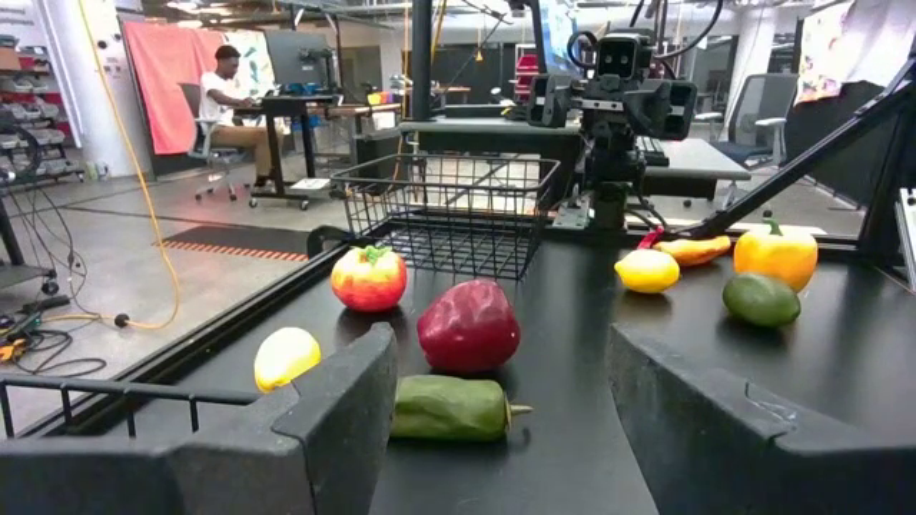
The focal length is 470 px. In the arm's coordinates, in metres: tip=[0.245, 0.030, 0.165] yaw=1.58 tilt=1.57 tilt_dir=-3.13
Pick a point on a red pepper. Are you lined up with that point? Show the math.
Red pepper: at (468, 331)
Going straight down, the gripper lands: below the image
Offset right in the image ~ -0.005 m
Offset up in the image ~ 0.233 m
Image right, in the arm's axes = (cos(yaw), sin(yaw)) = (cos(1.58), sin(1.58)) = (-0.009, 1.000)
Image up, in the arm's axes = (-sin(yaw), cos(yaw)) = (-1.000, -0.009)
Move = offset right * image right + offset up * image up = -0.005 * (-0.009, 1.000) + 0.233 * (-1.000, -0.009) = (-0.233, -0.007) m
New position = tip + move = (0.245, 0.030) + (-0.233, -0.007) = (0.012, 0.023) m
Length of the move = sqrt((-0.233)**2 + (-0.007)**2) = 0.233 m
Lined up (within 0.02 m)? 0.233 >= 0.02, so no
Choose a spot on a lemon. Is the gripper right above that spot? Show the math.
Lemon: at (288, 356)
Going straight down, the gripper lands: below the image
Offset right in the image ~ -0.144 m
Offset up in the image ~ 0.213 m
Image right, in the arm's axes = (cos(yaw), sin(yaw)) = (cos(1.58), sin(1.58)) = (-0.009, 1.000)
Image up, in the arm's axes = (-sin(yaw), cos(yaw)) = (-1.000, -0.009)
Move = offset right * image right + offset up * image up = -0.144 * (-0.009, 1.000) + 0.213 * (-1.000, -0.009) = (-0.212, -0.146) m
New position = tip + move = (0.245, 0.030) + (-0.212, -0.146) = (0.033, -0.116) m
Length of the move = sqrt((-0.212)**2 + (-0.146)**2) = 0.257 m
Lined up (within 0.02 m)? 0.257 >= 0.02, so no
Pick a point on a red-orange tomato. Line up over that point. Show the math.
Red-orange tomato: at (369, 271)
Going straight down, the gripper lands: below the image
Offset right in the image ~ -0.106 m
Offset up in the image ~ 0.355 m
Image right, in the arm's axes = (cos(yaw), sin(yaw)) = (cos(1.58), sin(1.58)) = (-0.009, 1.000)
Image up, in the arm's axes = (-sin(yaw), cos(yaw)) = (-1.000, -0.009)
Move = offset right * image right + offset up * image up = -0.106 * (-0.009, 1.000) + 0.355 * (-1.000, -0.009) = (-0.354, -0.109) m
New position = tip + move = (0.245, 0.030) + (-0.354, -0.109) = (-0.109, -0.079) m
Length of the move = sqrt((-0.354)**2 + (-0.109)**2) = 0.370 m
Lined up before moving (within 0.02 m)? 0.370 >= 0.02, so no
